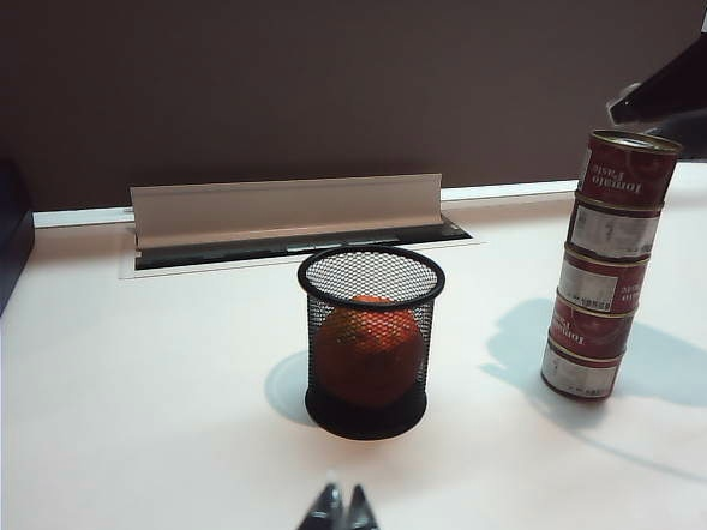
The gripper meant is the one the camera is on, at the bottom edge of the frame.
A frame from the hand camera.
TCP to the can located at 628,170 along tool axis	24.5cm.
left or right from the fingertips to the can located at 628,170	Right.
